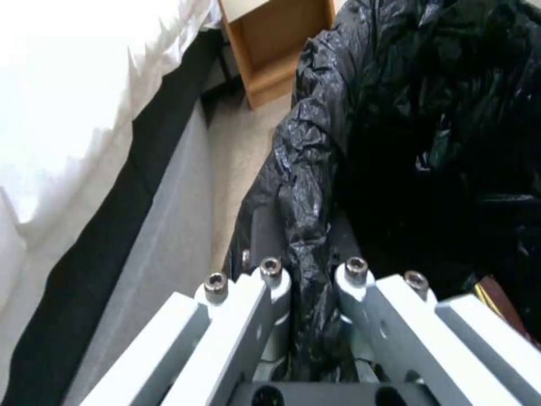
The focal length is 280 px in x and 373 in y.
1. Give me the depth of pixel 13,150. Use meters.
That's 0.236 meters.
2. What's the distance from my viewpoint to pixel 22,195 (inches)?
Roughly 9.4 inches.
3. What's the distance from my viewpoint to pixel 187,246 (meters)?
Roughly 0.564 meters.
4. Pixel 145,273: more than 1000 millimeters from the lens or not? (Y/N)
N
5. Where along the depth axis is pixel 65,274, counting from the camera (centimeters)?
I'd estimate 31.4 centimeters.
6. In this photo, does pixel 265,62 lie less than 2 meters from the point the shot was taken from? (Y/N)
Y
